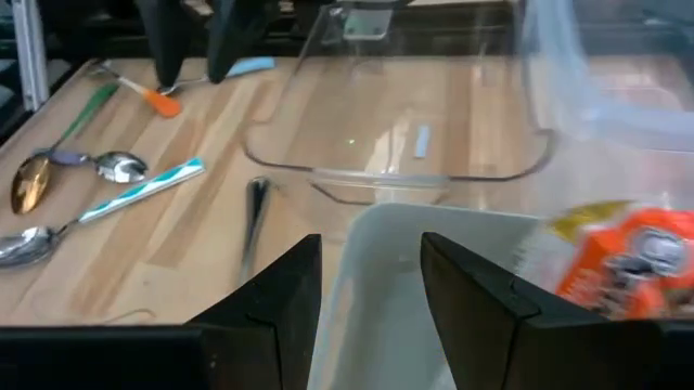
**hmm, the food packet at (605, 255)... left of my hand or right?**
Hmm, right.

